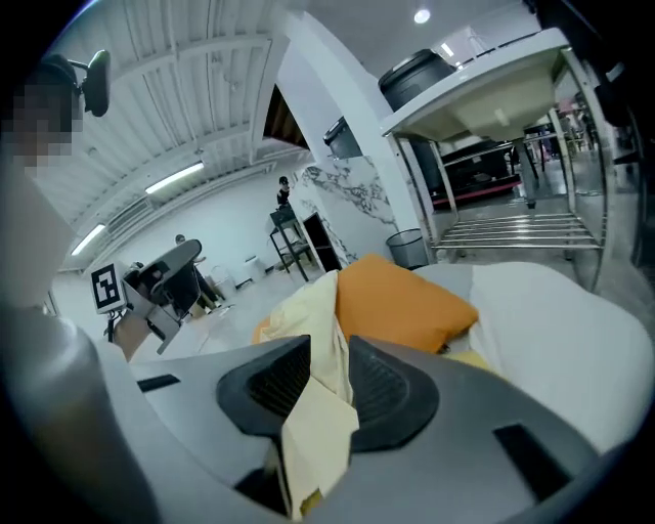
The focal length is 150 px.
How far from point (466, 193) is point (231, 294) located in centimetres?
404.3

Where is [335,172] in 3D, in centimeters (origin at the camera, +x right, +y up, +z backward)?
(2.4, 44.7, -73.6)

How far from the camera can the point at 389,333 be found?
24.1 centimetres

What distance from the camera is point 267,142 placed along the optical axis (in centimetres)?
269.4

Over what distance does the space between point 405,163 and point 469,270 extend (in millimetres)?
428

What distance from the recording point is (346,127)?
1127 mm

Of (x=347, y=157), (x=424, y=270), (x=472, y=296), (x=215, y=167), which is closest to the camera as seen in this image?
(x=472, y=296)

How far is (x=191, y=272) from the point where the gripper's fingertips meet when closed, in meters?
0.256

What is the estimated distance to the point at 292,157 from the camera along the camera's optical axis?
412.0cm

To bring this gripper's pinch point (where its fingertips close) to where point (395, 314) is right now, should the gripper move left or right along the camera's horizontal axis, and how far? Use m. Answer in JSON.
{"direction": "right", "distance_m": 0.125}

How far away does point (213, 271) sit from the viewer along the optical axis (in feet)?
10.301

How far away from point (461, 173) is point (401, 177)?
406mm

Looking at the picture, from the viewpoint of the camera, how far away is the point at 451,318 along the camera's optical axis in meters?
0.214

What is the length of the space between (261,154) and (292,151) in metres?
0.807

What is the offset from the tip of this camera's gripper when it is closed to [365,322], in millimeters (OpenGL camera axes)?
(74, -68, -168)

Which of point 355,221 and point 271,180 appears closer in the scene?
point 355,221

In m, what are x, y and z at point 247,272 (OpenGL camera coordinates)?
(-2.112, -0.354, -3.618)

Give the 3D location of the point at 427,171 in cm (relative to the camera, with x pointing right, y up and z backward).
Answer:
(64.1, 58.0, -84.2)

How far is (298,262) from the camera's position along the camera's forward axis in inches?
65.82

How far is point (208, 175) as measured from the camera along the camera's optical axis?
2910 mm

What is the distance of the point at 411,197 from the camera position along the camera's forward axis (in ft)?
1.743

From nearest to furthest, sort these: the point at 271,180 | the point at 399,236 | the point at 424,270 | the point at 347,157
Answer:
the point at 424,270 → the point at 399,236 → the point at 347,157 → the point at 271,180

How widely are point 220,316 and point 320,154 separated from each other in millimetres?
2556

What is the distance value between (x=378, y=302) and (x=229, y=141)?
376.1cm

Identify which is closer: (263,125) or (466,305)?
(466,305)

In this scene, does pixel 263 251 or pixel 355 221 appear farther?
pixel 263 251

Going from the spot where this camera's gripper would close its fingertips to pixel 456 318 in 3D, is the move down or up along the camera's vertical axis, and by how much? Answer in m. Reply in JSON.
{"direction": "down", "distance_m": 0.051}
